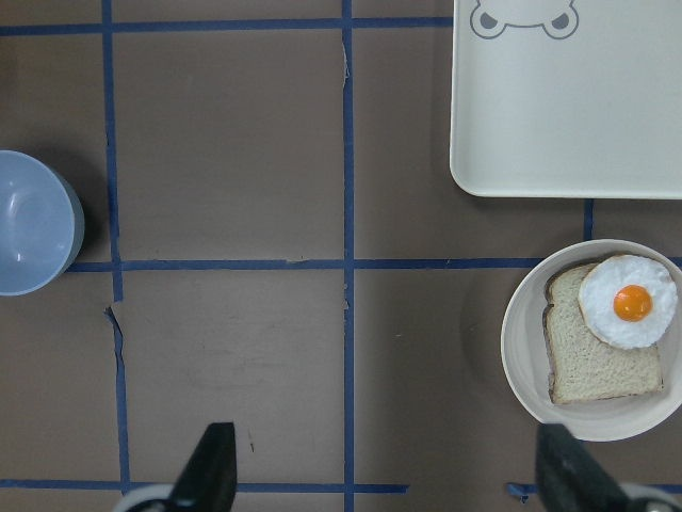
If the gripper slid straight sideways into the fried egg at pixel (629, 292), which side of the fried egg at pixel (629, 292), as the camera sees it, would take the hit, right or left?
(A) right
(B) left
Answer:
(B) left
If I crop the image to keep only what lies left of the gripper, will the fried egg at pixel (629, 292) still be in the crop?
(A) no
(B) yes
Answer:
(A) no
